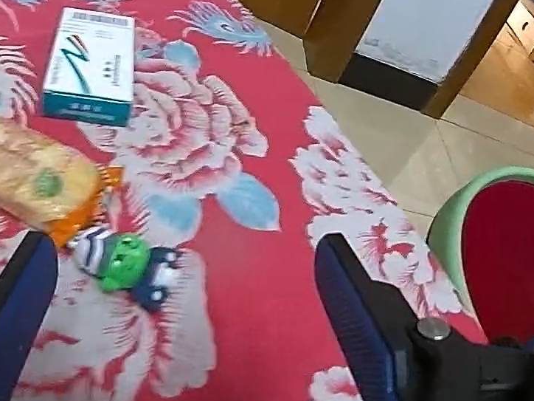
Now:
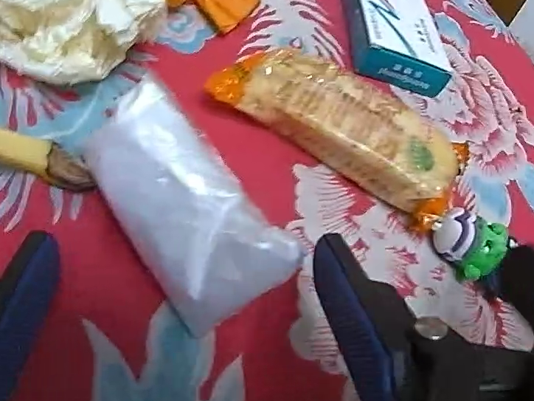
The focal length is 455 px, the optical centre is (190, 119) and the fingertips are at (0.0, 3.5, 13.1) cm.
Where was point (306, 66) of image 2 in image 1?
out of view
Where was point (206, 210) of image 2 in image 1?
out of view
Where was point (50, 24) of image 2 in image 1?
out of view
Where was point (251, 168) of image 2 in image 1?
out of view
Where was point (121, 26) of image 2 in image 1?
out of view
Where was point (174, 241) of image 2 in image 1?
out of view
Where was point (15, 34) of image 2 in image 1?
out of view
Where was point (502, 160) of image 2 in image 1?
[201, 175]
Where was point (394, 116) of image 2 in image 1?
[34, 152]
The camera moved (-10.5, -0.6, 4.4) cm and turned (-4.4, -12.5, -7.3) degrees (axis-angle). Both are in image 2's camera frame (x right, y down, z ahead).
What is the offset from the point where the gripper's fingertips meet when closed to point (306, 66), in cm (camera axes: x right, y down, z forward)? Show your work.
Match in image 1: out of view, so can't triangulate
Estimated depth ≈ 17.6 cm
Right of the camera = (x - centre x) × depth / focal length = (306 - 190) × 17.6 / 455 = 4.5 cm
Down from the camera = (y - centre y) × depth / focal length = (66 - 119) × 17.6 / 455 = -2.1 cm
Offset = (right, down, depth) - fingertips = (4.5, -2.1, 17.6) - (0.0, 3.5, 13.1) = (4.5, -5.6, 4.5) cm
If I closed now, would that point be between the fingertips? no
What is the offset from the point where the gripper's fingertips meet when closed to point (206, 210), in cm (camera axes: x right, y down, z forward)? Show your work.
Match in image 1: out of view, so can't triangulate
Estimated depth ≈ 11.3 cm
Right of the camera = (x - centre x) × depth / focal length = (206 - 190) × 11.3 / 455 = 0.4 cm
Down from the camera = (y - centre y) × depth / focal length = (210 - 119) × 11.3 / 455 = 2.3 cm
Offset = (right, down, depth) - fingertips = (0.4, 2.3, 11.3) - (0.0, 3.5, 13.1) = (0.4, -1.2, -1.8) cm
If I closed now, would that point be between the fingertips? maybe
